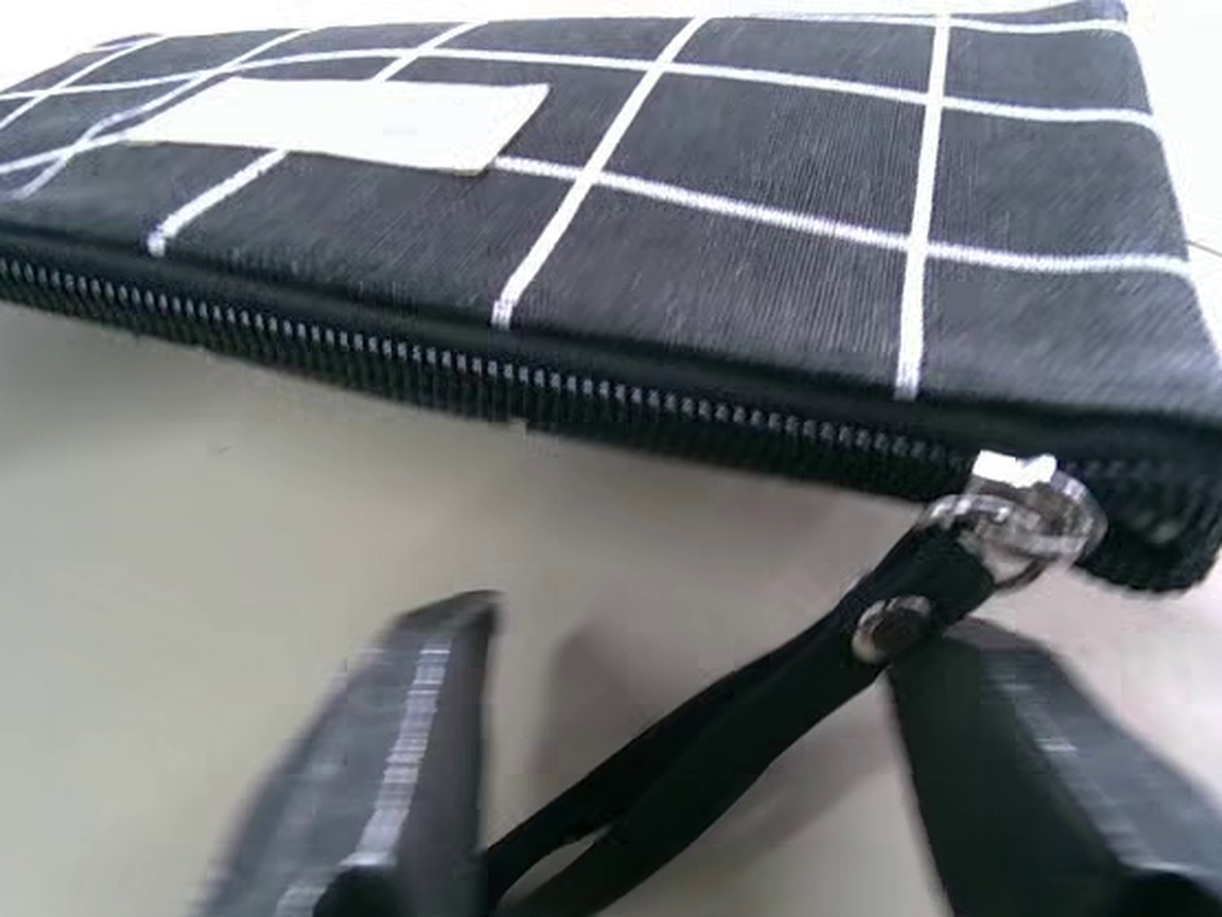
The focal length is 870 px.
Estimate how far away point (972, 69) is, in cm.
12.6
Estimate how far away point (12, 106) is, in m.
0.153
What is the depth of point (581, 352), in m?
0.085
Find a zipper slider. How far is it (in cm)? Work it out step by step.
Position in the image: (1027, 517)
Endpoints: (972, 478), (1058, 563)
Size in pixels = √((1058 − 972)² + (563 − 478)²) = 121 px
True size ≈ 1.1 cm
Depth = focal length × true size ÷ size in pixels = 870 × 1.1 ÷ 121 = 7.9 cm
